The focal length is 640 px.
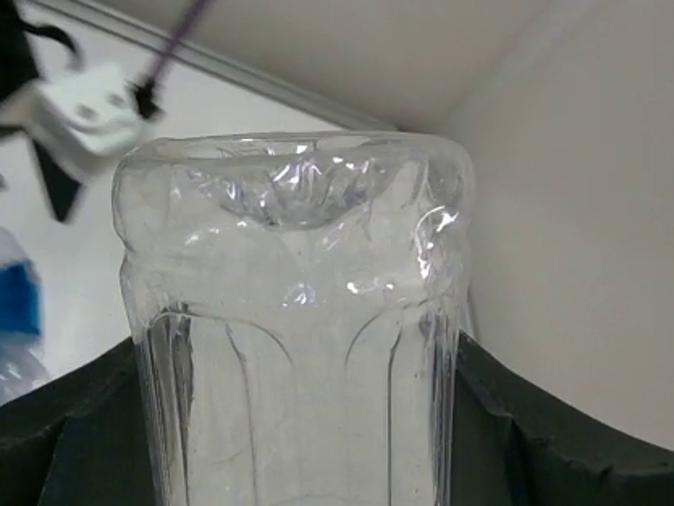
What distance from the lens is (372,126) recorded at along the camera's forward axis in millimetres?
955

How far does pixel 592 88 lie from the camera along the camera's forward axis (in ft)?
2.51

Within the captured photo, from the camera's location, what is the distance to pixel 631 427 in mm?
607

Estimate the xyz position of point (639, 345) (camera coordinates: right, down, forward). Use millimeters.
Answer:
(296, 90, 622)

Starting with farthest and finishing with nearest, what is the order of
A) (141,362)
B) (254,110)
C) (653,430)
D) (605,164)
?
(254,110) > (605,164) > (653,430) > (141,362)

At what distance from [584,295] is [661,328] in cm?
10.1

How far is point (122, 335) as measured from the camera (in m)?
0.57

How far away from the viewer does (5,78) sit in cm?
33.0

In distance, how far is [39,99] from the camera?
0.30 m

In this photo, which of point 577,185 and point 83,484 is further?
point 577,185

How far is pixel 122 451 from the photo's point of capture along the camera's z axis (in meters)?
0.10

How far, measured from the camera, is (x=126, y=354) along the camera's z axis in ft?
0.37

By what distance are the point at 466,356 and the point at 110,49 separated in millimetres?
745

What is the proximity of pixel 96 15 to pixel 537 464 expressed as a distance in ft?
2.76

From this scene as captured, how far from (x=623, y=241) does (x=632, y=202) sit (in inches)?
1.69

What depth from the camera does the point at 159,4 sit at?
821 millimetres

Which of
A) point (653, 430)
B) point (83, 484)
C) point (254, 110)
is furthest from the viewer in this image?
point (254, 110)

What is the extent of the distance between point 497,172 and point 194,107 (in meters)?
0.41

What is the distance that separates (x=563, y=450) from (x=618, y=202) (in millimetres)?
682

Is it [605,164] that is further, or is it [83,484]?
[605,164]

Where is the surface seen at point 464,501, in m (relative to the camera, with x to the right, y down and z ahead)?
(0.020, 0.040, 0.101)

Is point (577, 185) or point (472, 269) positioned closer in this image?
point (577, 185)

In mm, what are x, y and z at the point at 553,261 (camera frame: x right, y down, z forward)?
(254, 9, 746)
